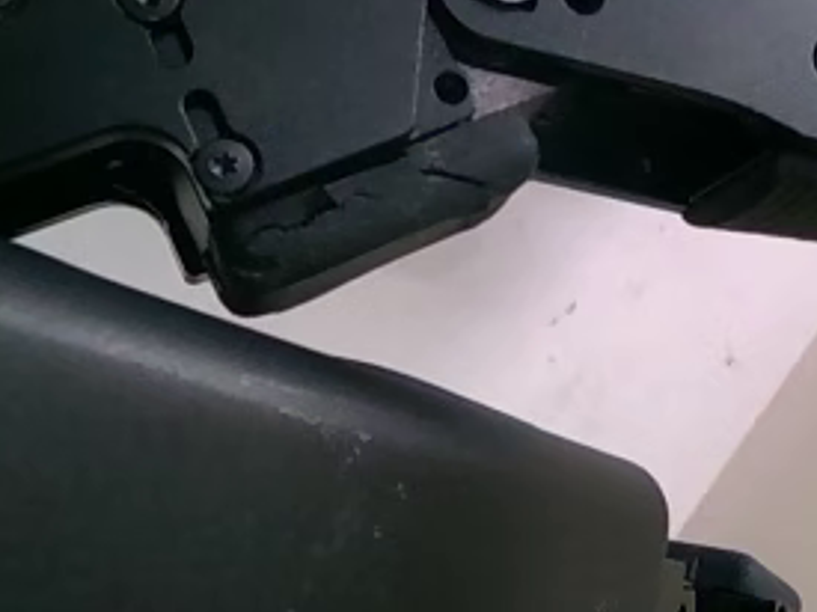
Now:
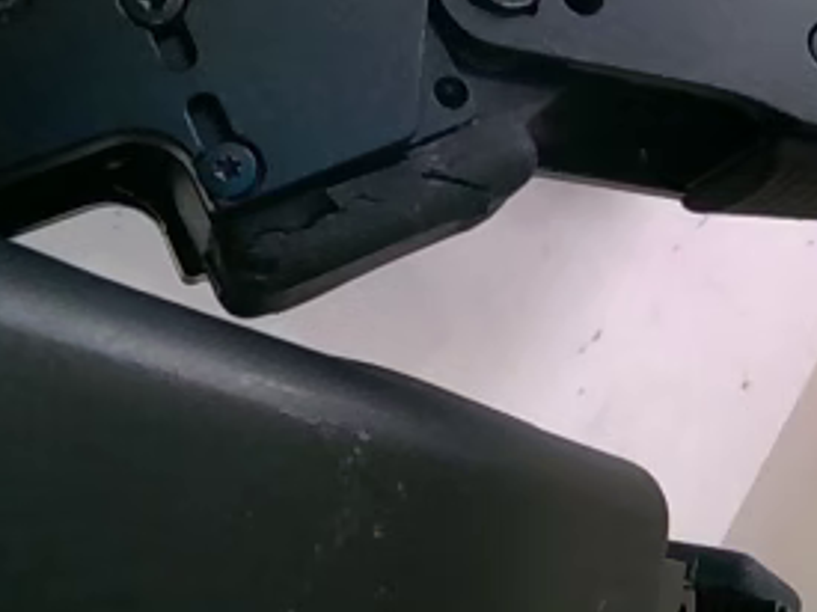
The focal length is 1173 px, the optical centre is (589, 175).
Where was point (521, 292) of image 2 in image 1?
[491, 264]
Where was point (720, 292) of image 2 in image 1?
[707, 272]
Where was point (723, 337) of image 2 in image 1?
[708, 315]
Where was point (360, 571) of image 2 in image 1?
on the gripper
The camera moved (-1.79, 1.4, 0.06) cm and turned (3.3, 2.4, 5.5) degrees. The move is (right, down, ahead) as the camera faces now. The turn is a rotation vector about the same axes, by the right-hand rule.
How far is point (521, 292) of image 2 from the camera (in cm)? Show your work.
Match in image 1: (491, 264)
Lens distortion: small
Without the rotation = (491, 264) rotated by (-3.3, -2.4, -5.5) degrees = (453, 344)
Shift in x = 453 - 521 = -68 px
Pixels from centre = 453 - 589 = -136 px
Depth = (focal length * move right - pixels from centre * move ahead) / shift = (1173 * (-1.79) - (-136) * 0.06) / (-68) = (-2099.67 - (-8.16)) / (-68) = -2091.51 / (-68) = 30.8 cm
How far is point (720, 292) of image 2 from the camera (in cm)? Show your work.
Match in image 1: (707, 272)
Lens distortion: small
Without the rotation = (707, 272) rotated by (-3.3, -2.4, -5.5) degrees = (670, 330)
Shift in x = 670 - 720 = -50 px
Pixels from centre = 670 - 589 = 81 px
Depth = (focal length * move right - pixels from centre * move ahead) / shift = (1173 * (-1.79) - 81 * 0.06) / (-50) = (-2099.67 - 4.86) / (-50) = -2104.53 / (-50) = 42.1 cm
